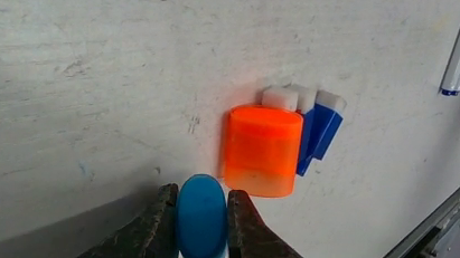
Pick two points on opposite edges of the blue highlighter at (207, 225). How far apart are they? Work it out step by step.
True span: about 1.2 cm
Opposite edges: (176, 225), (226, 225)
Span in pixels = 226 - 176 = 50 px
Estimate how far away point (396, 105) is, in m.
0.29
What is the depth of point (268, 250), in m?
0.09
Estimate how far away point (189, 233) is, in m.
0.10
